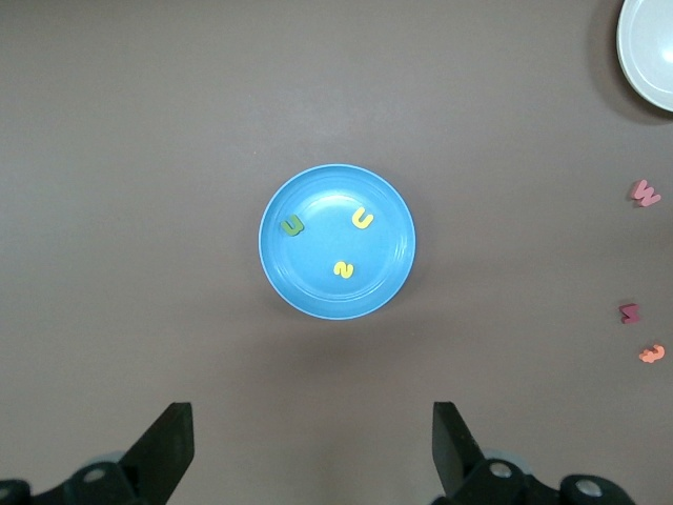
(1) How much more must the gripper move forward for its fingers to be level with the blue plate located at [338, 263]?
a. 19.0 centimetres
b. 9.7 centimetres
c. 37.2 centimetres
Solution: c
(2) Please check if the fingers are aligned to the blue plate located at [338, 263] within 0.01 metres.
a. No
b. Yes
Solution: a
